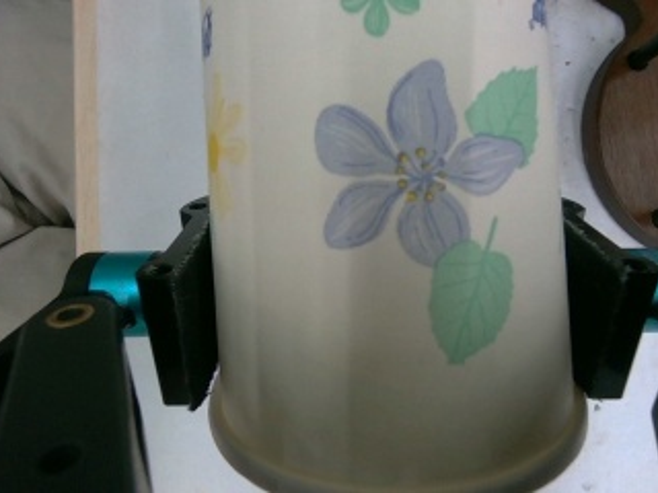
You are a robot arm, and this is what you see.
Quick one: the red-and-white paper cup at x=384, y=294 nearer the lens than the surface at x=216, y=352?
This photo doesn't show any red-and-white paper cup.

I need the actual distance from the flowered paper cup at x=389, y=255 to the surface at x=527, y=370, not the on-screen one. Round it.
roughly 3 cm

